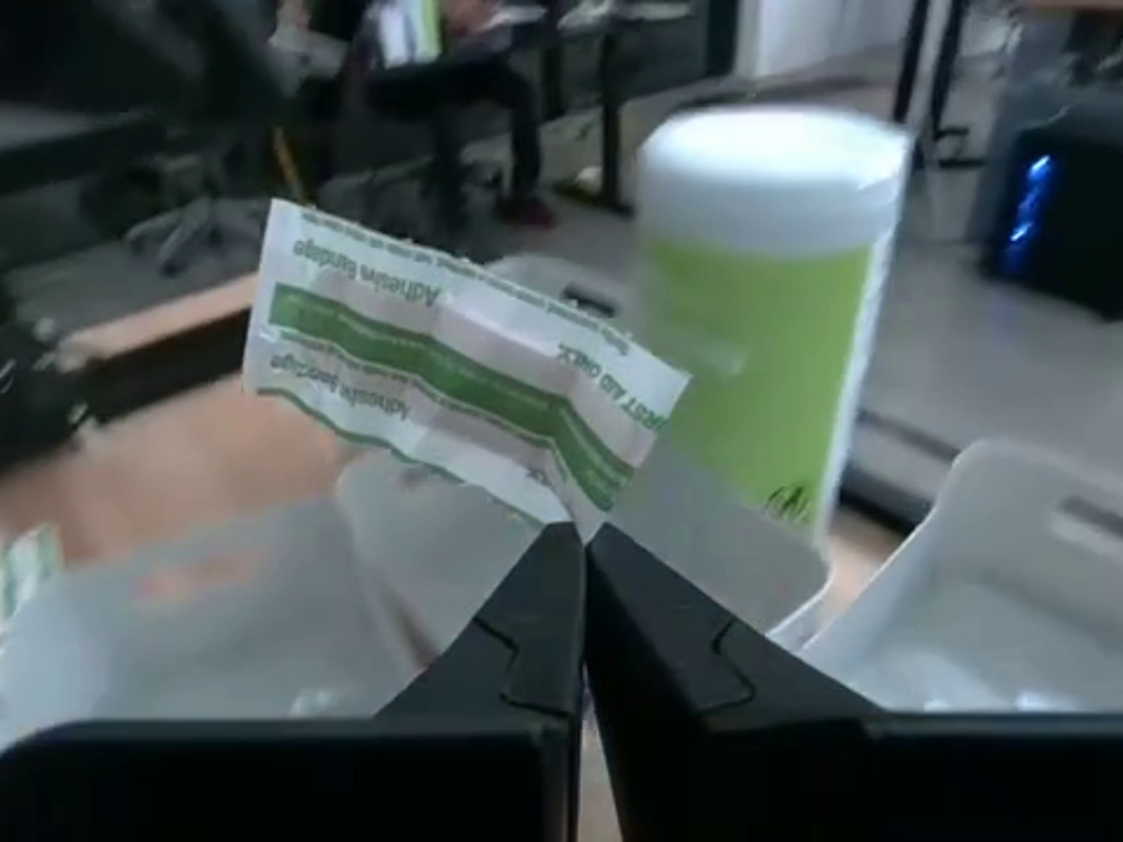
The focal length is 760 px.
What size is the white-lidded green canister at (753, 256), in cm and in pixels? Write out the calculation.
Physical span ~ 16.5 cm
Opposite edges: (708, 466), (787, 105)
Apparent span = sqrt((787 - 708)**2 + (466 - 105)**2) = 370 px
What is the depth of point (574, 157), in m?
3.705
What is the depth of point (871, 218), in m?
0.285
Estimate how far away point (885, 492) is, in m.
0.418
